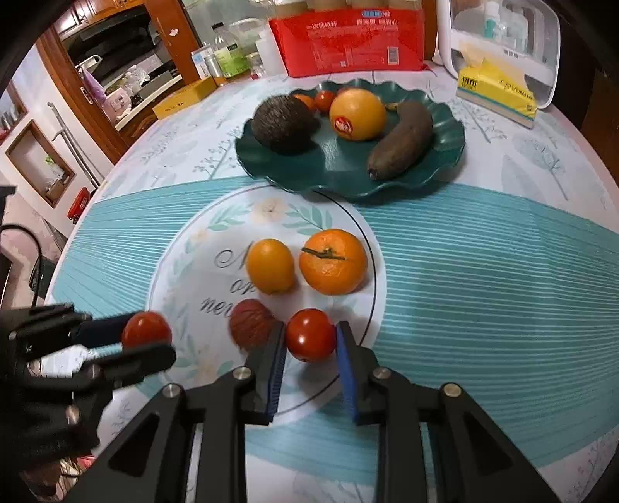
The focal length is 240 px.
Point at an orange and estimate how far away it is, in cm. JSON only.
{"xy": [332, 259], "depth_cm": 12.5}
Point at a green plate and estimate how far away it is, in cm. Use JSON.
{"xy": [334, 166], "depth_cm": 20.0}
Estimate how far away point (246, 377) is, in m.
0.075
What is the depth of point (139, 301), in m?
0.184
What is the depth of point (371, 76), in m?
0.320
